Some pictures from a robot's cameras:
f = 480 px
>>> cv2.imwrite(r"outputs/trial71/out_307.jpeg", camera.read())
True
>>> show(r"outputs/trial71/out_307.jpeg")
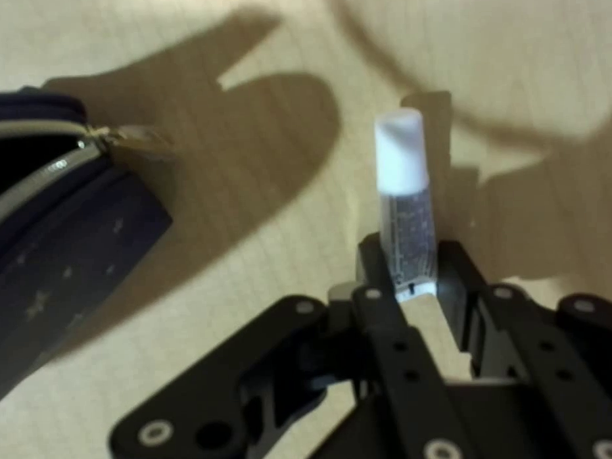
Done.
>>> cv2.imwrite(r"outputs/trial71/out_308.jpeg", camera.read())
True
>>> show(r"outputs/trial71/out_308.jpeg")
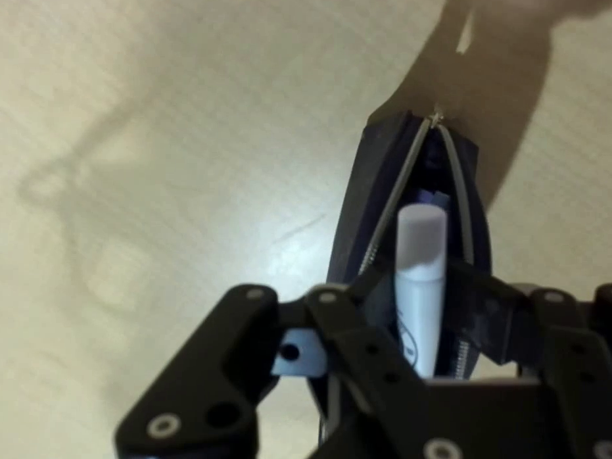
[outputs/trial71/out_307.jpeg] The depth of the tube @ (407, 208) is 151 mm.
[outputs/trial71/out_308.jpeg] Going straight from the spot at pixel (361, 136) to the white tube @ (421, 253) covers 128 mm.
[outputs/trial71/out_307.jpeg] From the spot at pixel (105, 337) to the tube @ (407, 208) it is 123 mm.
